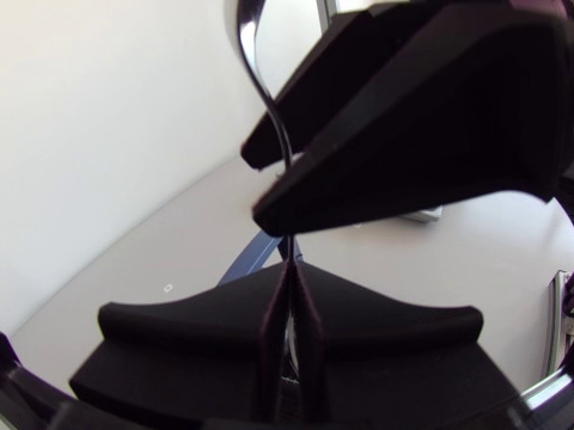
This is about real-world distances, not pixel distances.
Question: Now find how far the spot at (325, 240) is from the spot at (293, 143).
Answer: around 40.3 centimeters

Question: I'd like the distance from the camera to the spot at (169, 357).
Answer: around 3.8 centimeters

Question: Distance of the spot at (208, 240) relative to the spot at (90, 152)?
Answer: around 36.0 centimeters

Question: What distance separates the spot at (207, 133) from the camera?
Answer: around 76.3 centimeters

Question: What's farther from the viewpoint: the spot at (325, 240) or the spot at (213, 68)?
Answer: the spot at (213, 68)

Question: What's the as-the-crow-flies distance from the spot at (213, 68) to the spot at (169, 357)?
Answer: around 83.0 centimeters

